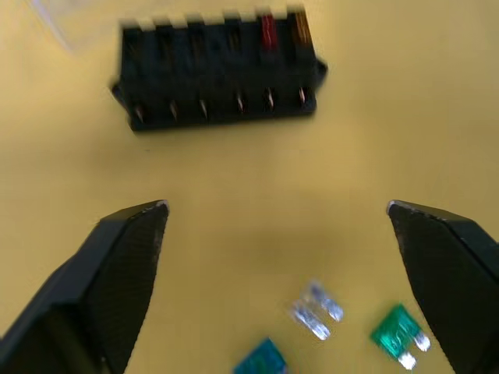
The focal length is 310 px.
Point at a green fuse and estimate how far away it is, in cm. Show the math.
Location: (399, 336)
Edges: (389, 354), (416, 322)
Size in pixels = sqrt((416 - 389)**2 + (354 - 322)**2) = 42 px
Real size ~ 1.6 cm
Distance = focal length * real size / size in pixels = 310 * 1.6 / 42 = 11.8 cm
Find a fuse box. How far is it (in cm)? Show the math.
Location: (219, 74)
Edges: (214, 21), (223, 124)
Size in pixels = sqrt((223 - 214)**2 + (124 - 21)**2) = 103 px
Real size ~ 4.7 cm
Distance = focal length * real size / size in pixels = 310 * 4.7 / 103 = 14.1 cm
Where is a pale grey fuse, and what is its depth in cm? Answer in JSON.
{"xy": [309, 320], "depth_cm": 11.6}
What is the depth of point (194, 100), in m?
0.140
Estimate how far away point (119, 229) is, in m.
0.070
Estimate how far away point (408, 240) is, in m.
0.087
